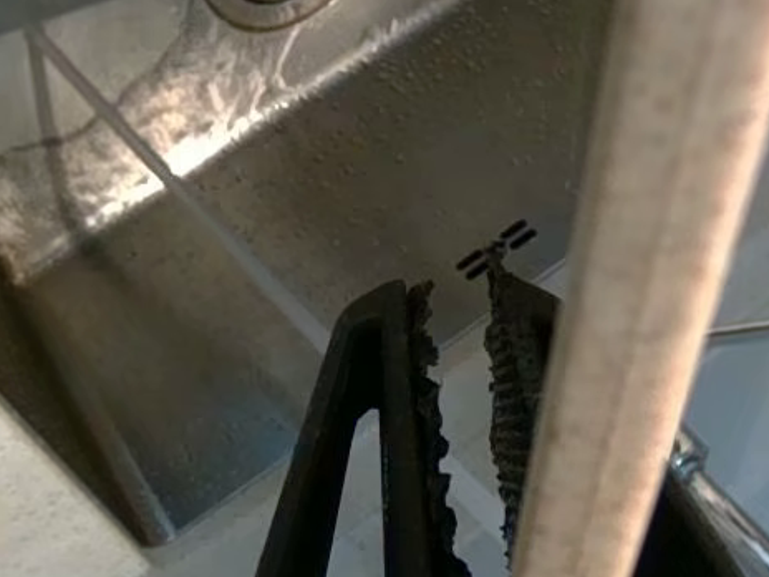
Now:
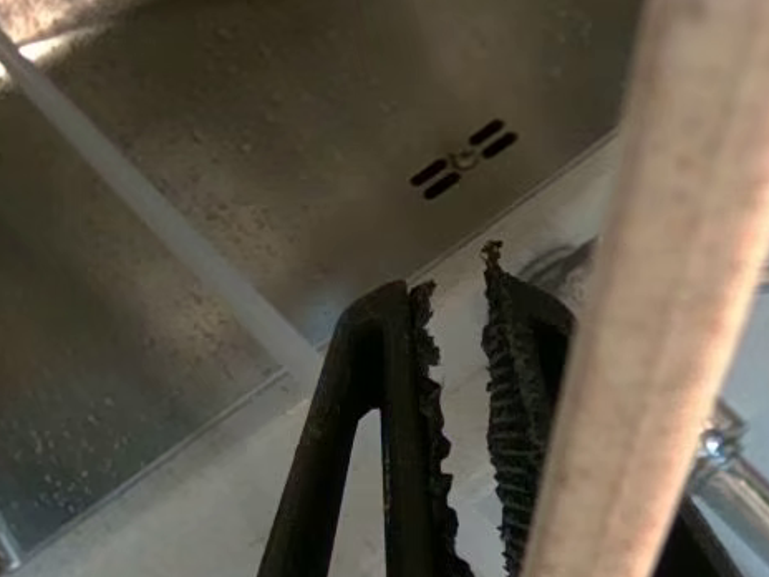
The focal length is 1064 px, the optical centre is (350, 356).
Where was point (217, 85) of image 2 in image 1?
[314, 195]
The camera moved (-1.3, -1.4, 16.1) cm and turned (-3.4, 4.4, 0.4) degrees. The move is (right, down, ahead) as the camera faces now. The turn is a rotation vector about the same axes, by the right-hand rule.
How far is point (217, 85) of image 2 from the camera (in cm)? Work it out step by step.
Same point in image 1: (314, 195)
Lens distortion: small
Without the rotation = (314, 195) rotated by (3.4, -4.4, -0.4) degrees = (230, 129)
Shift in y = 129 - 85 = 44 px
Pixels from centre = 129 - 356 = -227 px
Depth = (focal length × move down - pixels from centre × move ahead) / shift = (1064 × (-1.4) - (-227) × 16.1) / 44 = (-1489.6 - (-3654.7)) / 44 = 2165.1 / 44 = 49.2 cm
